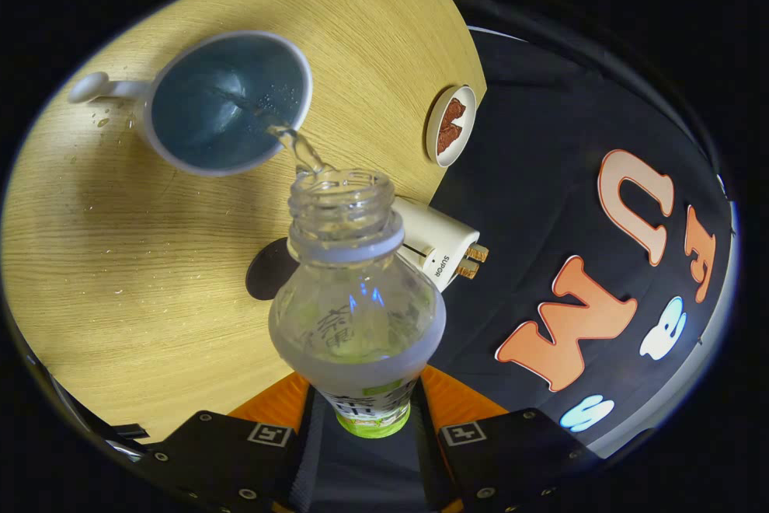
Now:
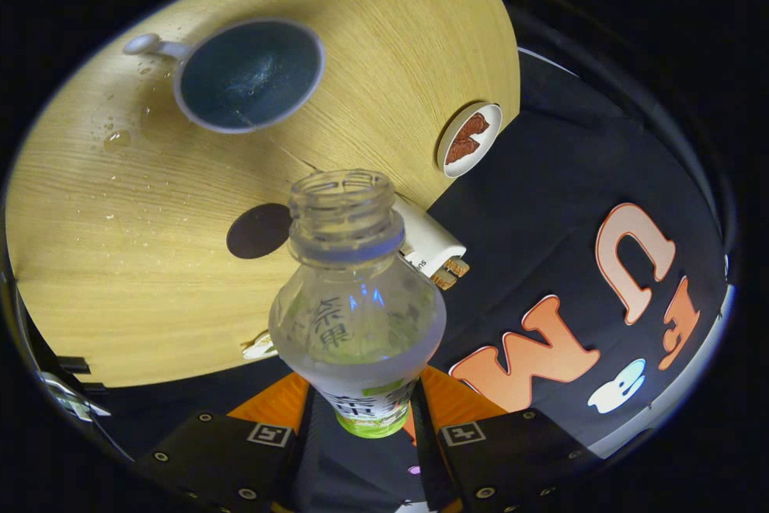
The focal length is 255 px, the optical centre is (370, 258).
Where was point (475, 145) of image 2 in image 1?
[458, 130]
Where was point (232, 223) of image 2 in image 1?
[247, 268]
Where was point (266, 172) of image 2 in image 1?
[269, 208]
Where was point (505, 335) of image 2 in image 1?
[540, 306]
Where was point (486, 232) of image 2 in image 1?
[492, 212]
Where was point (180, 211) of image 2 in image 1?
[191, 268]
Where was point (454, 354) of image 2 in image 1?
[496, 336]
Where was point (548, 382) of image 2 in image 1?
[595, 343]
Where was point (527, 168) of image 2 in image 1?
[512, 140]
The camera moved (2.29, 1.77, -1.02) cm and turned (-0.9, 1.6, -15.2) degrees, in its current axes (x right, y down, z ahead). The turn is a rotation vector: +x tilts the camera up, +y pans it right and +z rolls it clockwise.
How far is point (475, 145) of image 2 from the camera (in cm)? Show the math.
Match in image 1: (458, 130)
Lens distortion: too large to triangulate
Depth ≈ 46.0 cm
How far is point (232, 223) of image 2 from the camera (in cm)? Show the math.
Match in image 1: (247, 268)
Lens distortion: too large to triangulate
Depth ≈ 26.2 cm
